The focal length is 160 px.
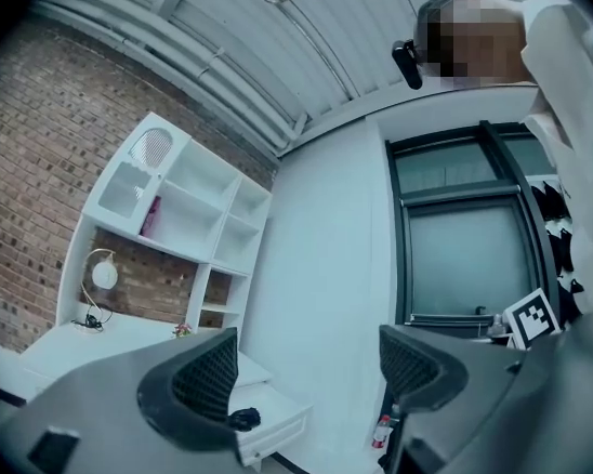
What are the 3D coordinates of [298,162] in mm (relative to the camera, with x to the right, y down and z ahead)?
(9, -757, 1596)

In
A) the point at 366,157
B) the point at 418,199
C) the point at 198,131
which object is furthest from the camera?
the point at 198,131

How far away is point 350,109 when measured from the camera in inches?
47.39

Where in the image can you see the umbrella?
(247, 416)

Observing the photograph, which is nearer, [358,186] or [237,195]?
[358,186]

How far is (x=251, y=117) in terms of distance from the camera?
123.5 centimetres

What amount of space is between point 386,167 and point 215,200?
123.9 centimetres

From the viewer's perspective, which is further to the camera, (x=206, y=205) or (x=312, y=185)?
(x=312, y=185)

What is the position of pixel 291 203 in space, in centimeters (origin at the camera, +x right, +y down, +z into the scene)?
(-4.3, -28.1, 137.9)

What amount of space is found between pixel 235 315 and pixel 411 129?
2.018 m

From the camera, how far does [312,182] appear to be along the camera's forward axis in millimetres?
1314

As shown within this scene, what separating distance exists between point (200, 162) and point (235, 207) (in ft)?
1.393

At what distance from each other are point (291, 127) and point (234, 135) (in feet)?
1.899

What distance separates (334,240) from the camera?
0.951 metres

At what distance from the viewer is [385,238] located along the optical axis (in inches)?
29.15

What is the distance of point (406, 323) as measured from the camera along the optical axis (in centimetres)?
71.4

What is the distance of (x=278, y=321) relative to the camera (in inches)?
39.19

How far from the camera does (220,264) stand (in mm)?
924
